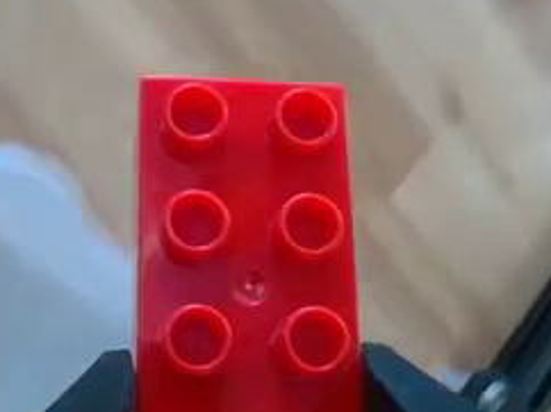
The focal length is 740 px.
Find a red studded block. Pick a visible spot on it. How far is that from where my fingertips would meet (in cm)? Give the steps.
Where the fingertips would meet: pixel (240, 383), depth ≈ 10.9 cm
Red studded block: pixel (249, 399), depth ≈ 9.8 cm
Ahead = object depth - fingertip depth = 9.8 - 10.9 = -1.1 cm
Right of the fingertips ≈ 0.0 cm
Down from the fingertips ≈ 0.0 cm
Distance = √(ahead² + right² + down²) = √((-1.1)² + 0.0² + 0.0²) = 1.1 cm
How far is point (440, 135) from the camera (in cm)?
29.0
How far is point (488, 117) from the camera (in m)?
0.301
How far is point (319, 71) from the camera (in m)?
0.264
